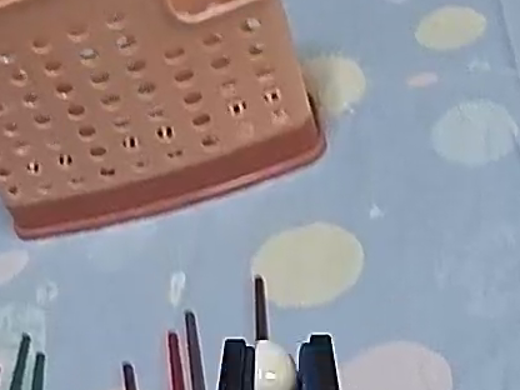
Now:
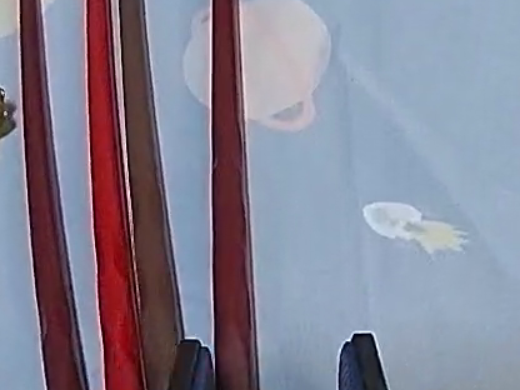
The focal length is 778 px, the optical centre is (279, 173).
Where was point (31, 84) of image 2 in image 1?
out of view
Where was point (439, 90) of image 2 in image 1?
out of view
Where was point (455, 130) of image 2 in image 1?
out of view
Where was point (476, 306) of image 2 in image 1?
out of view
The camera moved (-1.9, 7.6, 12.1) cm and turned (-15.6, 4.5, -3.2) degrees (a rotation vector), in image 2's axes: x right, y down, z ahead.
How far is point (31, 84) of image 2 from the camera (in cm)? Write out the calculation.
Same point in image 1: out of view, so can't triangulate
Estimated depth: about 18.0 cm
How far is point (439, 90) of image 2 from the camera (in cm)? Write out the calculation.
Same point in image 1: out of view, so can't triangulate
Estimated depth: about 16.1 cm
